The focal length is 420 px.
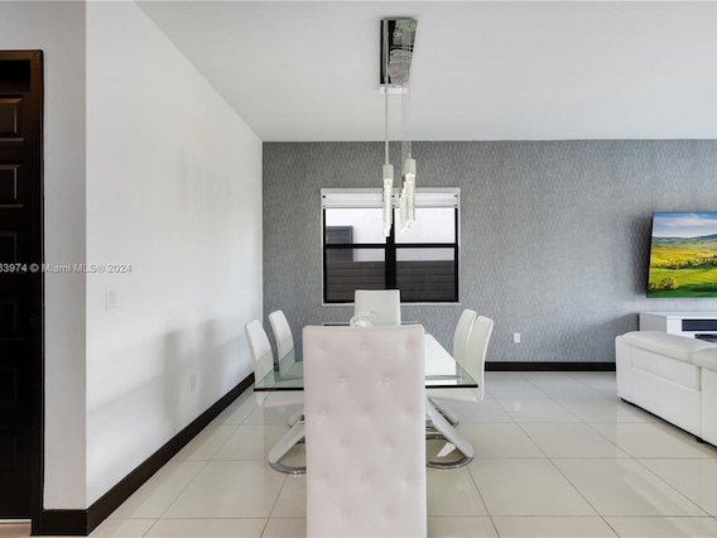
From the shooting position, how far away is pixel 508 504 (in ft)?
7.23

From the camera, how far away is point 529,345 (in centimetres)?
505

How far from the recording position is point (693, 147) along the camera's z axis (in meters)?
4.98

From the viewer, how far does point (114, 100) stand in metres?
2.27

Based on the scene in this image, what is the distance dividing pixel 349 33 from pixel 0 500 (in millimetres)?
3248

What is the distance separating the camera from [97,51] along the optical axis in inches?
84.8

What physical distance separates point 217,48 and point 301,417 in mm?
2795

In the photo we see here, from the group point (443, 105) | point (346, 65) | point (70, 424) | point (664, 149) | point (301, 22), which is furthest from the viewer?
point (664, 149)

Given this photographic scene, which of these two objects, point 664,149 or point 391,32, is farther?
point 664,149

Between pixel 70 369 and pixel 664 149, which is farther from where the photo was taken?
pixel 664 149

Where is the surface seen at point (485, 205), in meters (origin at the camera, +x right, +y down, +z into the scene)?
(1.57, -0.78, 5.11)

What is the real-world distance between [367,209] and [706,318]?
402 cm

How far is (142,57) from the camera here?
8.33 feet

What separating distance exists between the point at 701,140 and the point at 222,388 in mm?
6137

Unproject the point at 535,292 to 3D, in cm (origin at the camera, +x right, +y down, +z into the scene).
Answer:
(217, 29, 505)

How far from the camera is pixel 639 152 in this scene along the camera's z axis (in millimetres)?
4998

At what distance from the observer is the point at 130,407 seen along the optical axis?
2396 mm

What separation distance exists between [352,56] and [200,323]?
2.32 metres

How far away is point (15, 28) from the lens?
208 centimetres

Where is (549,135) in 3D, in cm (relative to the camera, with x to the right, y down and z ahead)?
(227, -158, 489)

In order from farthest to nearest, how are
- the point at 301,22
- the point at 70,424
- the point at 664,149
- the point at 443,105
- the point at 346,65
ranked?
1. the point at 664,149
2. the point at 443,105
3. the point at 346,65
4. the point at 301,22
5. the point at 70,424

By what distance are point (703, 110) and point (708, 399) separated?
2.94 meters

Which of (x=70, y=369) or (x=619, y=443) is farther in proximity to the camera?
(x=619, y=443)
